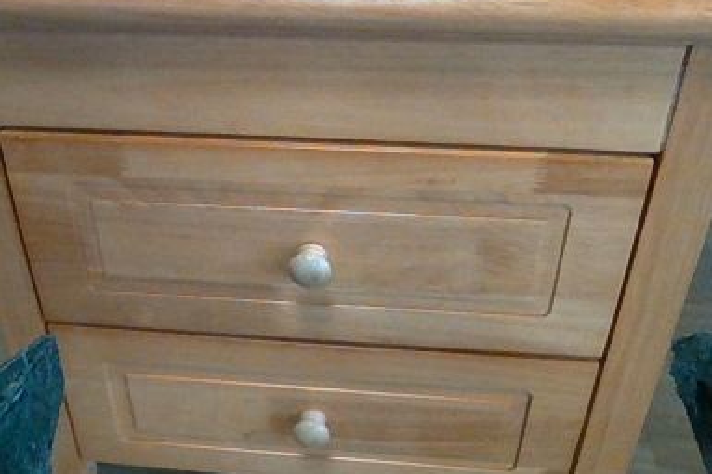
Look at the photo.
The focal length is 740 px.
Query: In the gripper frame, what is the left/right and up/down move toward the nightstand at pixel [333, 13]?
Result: Right 9 millimeters, then down 38 millimeters.
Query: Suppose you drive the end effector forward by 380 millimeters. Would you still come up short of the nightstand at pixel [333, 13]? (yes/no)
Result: No.
